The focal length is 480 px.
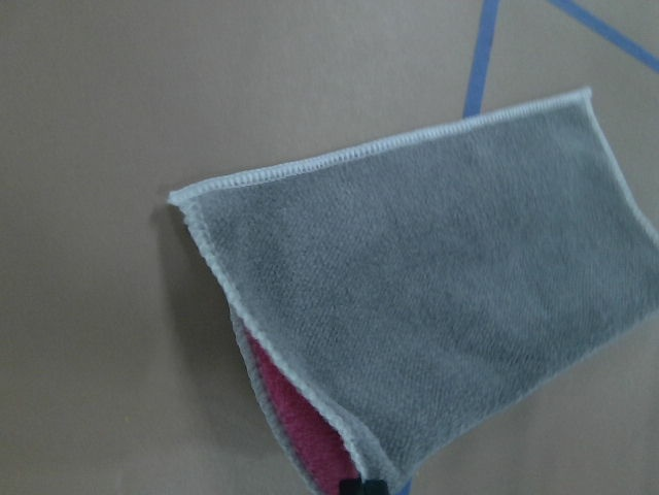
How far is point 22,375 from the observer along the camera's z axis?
154mm

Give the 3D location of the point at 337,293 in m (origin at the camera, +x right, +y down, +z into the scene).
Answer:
(0.003, 0.018, 0.201)

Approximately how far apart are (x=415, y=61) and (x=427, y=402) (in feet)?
0.507

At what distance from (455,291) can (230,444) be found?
118 millimetres

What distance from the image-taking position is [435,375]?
0.208 meters

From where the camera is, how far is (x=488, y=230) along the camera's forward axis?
23.4 cm

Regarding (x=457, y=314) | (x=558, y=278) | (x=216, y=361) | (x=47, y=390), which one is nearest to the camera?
(x=47, y=390)

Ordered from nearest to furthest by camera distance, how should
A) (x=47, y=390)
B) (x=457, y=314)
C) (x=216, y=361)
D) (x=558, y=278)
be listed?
(x=47, y=390) < (x=216, y=361) < (x=457, y=314) < (x=558, y=278)

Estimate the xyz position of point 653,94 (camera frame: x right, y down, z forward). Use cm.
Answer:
(20.6, -9.9, 30.2)

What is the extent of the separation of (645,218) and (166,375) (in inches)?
11.20

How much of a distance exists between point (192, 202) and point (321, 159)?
0.188 ft

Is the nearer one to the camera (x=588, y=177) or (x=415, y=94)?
(x=415, y=94)

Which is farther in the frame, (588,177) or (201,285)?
(588,177)

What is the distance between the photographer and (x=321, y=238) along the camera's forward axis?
0.200 metres

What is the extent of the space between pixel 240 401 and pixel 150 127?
10.7 centimetres

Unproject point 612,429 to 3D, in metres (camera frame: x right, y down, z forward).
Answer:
(0.158, 0.101, 0.266)

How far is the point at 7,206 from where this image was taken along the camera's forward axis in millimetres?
155

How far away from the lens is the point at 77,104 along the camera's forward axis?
166mm

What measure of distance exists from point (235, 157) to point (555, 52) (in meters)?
0.196

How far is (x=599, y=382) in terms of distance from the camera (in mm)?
264

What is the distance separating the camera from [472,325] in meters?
0.222

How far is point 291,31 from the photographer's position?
199 mm

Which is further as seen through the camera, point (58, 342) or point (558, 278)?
point (558, 278)
